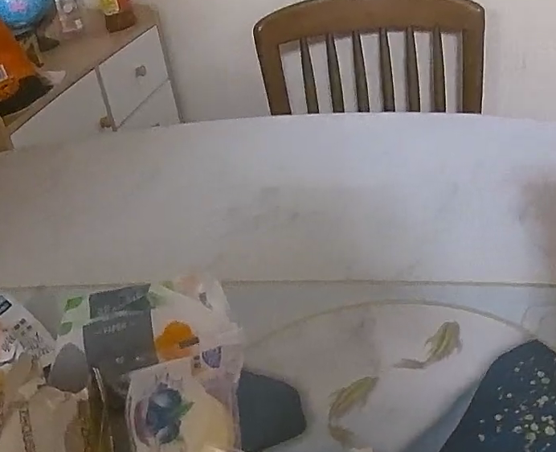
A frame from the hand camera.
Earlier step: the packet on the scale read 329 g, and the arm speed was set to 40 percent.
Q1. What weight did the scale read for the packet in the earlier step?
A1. The scale read 329 g.

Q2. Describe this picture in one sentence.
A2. A pale table with a fish design has several snack packets piled at its lower left, with a wooden chair behind it and a cabinet with drawers in the corner.

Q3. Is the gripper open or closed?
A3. Can't tell; no gripper is clearly visible.

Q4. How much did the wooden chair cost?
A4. The photo can't show that.

Q5. What distance is the dark blue speckled mat near (528, 437) from the camera at?
A5. Its depth is about 28.6 centimetres.

